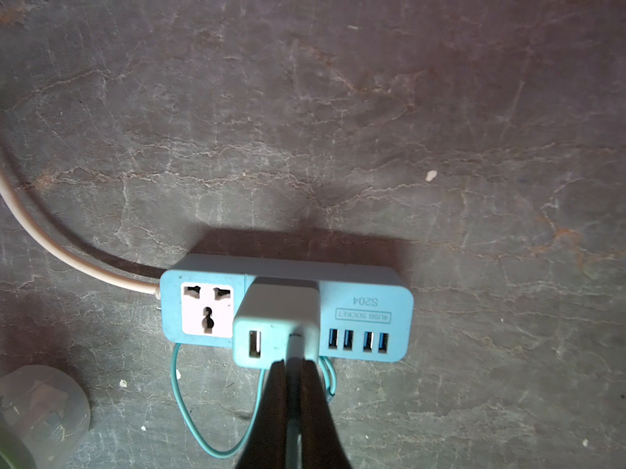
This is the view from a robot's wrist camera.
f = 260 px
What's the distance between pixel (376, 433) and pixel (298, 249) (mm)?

159 millimetres

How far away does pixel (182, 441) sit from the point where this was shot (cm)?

22.6 centimetres

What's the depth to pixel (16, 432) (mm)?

164 millimetres

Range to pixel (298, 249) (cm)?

18.8 centimetres

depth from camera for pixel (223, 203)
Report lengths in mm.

181 millimetres

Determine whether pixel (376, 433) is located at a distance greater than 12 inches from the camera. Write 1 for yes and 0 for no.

0

